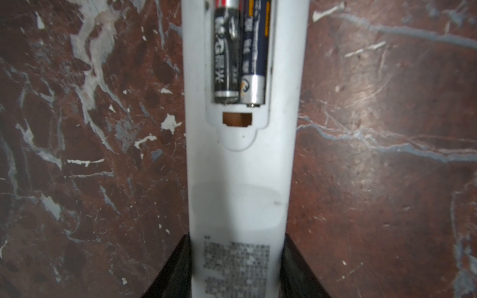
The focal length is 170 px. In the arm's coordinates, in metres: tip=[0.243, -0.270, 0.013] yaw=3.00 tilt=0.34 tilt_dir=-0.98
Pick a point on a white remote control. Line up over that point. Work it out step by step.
White remote control: at (240, 180)
Going straight down, the gripper lands at: (236, 245)
Error right in the image ≈ 0.005 m
Error up in the image ≈ 0.041 m
Image right, in the arm's axes = (cos(yaw), sin(yaw)) = (cos(3.00), sin(3.00)) = (-0.990, 0.141)
Image up, in the arm's axes = (-sin(yaw), cos(yaw)) = (-0.141, -0.990)
Move = error right * image right + error up * image up = 0.005 * (-0.990, 0.141) + 0.041 * (-0.141, -0.990) = (-0.011, -0.040) m
Goal = tip + move = (0.243, -0.270) + (-0.011, -0.040) = (0.232, -0.310) m
Distance to move = sqrt((-0.011)^2 + (-0.040)^2) = 0.041 m
Lined up before moving (within 0.02 m)? 0.041 >= 0.02, so no
